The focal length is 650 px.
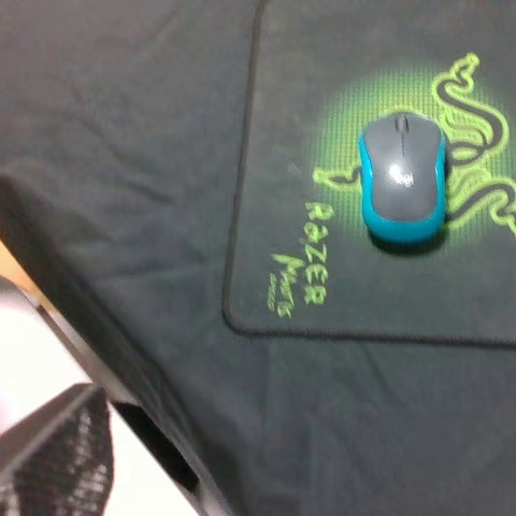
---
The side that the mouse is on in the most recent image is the right.
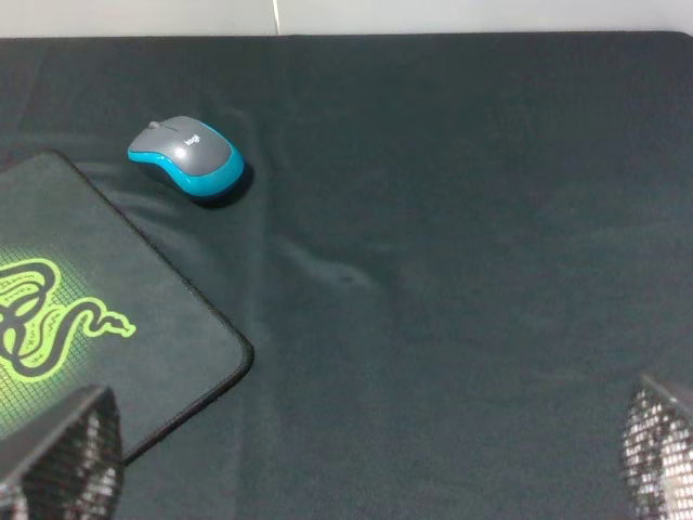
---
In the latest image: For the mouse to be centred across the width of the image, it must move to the right.
